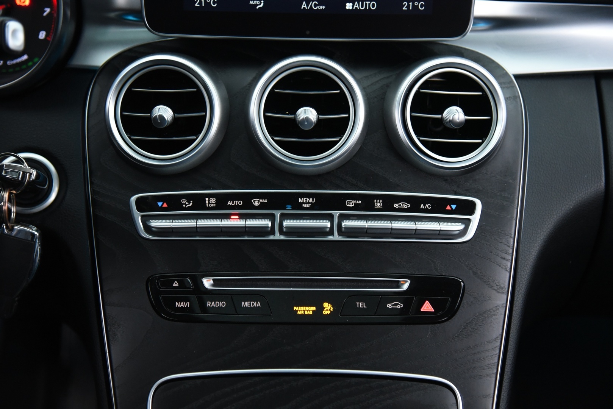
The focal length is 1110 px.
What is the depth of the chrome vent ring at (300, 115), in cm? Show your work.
Opposite edges: (248, 115), (367, 115)
Real size: about 8.0 cm
Apparent size = 367 - 248 = 119 px
Distance from the camera = focal length * real size / apparent size = 1110 * 8.0 / 119 = 74.6 cm
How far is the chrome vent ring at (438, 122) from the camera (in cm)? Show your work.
Opposite edges: (385, 115), (506, 115)
Real size: about 8.2 cm
Apparent size = 506 - 385 = 121 px
Distance from the camera = focal length * real size / apparent size = 1110 * 8.2 / 121 = 75.2 cm
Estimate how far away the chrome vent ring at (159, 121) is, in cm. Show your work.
Opposite edges: (105, 113), (228, 113)
Real size: about 8.3 cm
Apparent size = 228 - 105 = 123 px
Distance from the camera = focal length * real size / apparent size = 1110 * 8.3 / 123 = 74.9 cm
